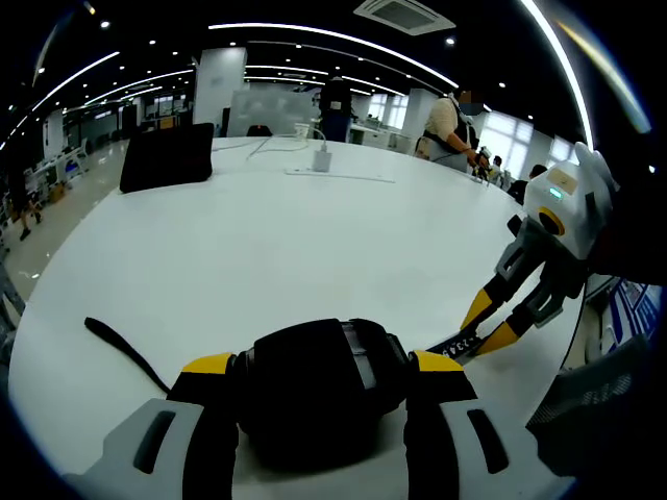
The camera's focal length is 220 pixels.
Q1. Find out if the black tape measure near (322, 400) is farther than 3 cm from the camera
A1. yes

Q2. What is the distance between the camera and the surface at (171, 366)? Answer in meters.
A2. 0.123 m

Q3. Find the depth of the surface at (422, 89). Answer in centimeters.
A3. 465.8 cm

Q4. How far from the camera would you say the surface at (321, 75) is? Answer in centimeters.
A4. 467.3 cm

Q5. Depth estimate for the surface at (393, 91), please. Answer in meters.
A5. 5.005 m

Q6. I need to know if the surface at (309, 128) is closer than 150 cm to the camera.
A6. yes

